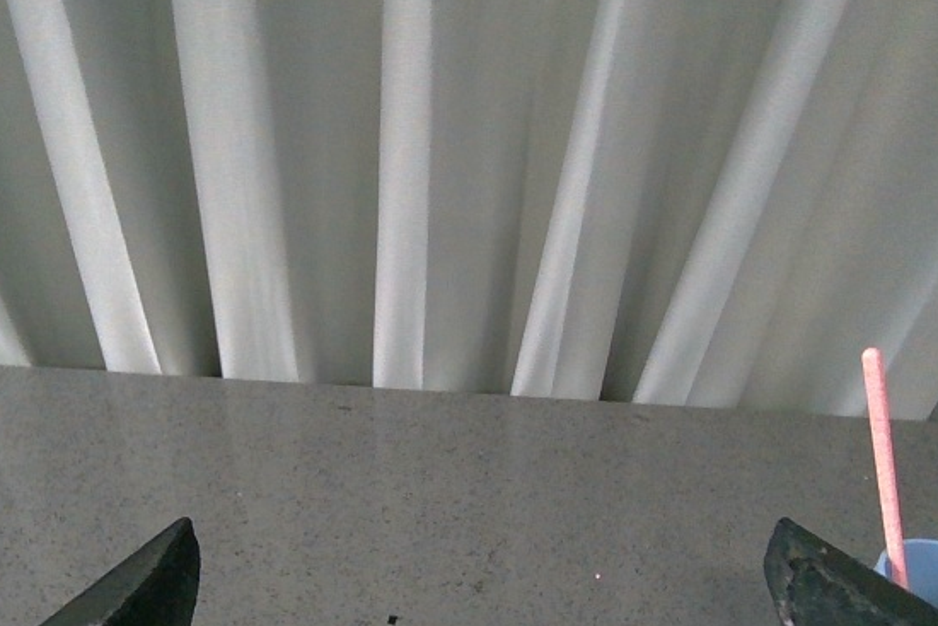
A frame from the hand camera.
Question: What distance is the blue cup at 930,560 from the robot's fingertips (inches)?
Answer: 14.8

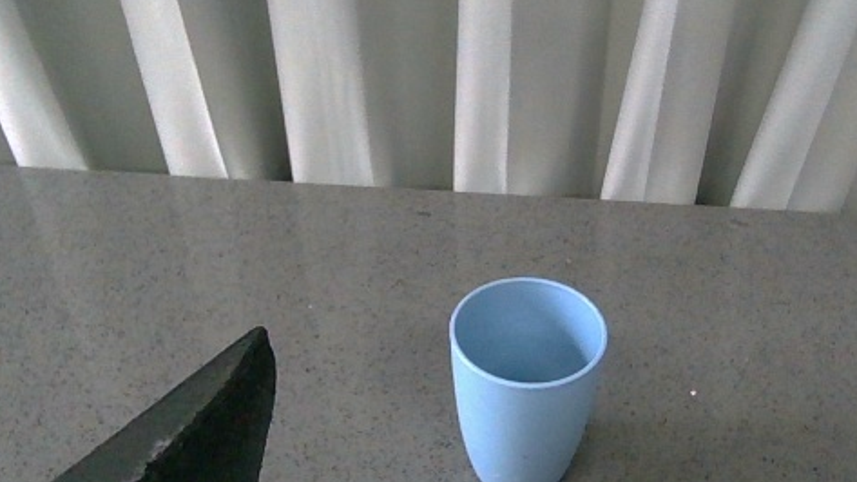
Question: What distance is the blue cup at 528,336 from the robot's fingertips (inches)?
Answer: 12.3

